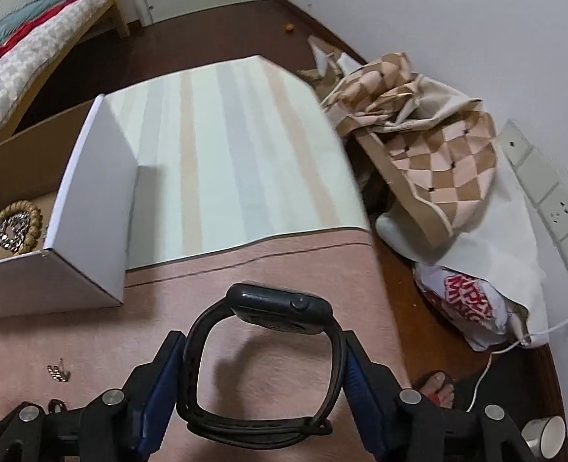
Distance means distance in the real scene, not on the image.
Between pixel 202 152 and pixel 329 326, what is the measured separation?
0.164 meters

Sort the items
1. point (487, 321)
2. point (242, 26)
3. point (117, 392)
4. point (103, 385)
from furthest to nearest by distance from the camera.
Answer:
point (242, 26) → point (487, 321) → point (103, 385) → point (117, 392)

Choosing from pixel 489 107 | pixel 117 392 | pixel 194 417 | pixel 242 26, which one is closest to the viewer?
pixel 117 392

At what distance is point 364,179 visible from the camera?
1.995 feet

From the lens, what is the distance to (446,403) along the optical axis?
438 millimetres

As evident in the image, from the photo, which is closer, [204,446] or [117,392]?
[117,392]

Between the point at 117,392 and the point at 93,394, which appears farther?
the point at 93,394

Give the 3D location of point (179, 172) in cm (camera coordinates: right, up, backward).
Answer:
(-7.5, 4.4, -20.7)

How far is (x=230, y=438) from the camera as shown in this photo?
83mm

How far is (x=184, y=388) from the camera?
9.1cm

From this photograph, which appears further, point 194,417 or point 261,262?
point 261,262

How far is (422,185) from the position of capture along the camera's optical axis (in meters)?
0.508

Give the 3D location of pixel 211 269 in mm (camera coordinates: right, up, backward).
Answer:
(-41, -21, -166)

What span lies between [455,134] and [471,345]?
426mm

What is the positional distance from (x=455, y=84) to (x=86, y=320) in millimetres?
834

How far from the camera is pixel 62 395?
12.3 centimetres

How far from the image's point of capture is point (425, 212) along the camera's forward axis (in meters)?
0.466

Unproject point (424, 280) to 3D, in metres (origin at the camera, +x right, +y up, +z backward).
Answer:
(0.271, -0.089, -0.535)

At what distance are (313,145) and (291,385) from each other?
16.4cm

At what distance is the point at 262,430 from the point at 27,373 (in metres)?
0.166

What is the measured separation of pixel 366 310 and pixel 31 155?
0.260 metres

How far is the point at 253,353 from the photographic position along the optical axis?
0.141 meters

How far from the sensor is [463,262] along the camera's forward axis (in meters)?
0.468
